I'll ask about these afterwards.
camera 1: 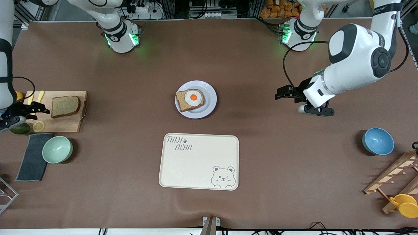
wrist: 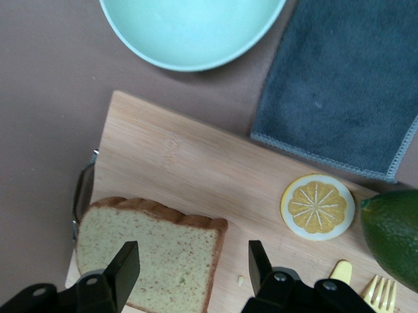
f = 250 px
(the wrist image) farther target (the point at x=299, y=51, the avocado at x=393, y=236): point at x=299, y=51
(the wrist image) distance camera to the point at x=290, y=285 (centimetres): 10.5
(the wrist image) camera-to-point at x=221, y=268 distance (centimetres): 24.4
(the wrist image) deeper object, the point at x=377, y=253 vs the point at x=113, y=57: point at x=113, y=57
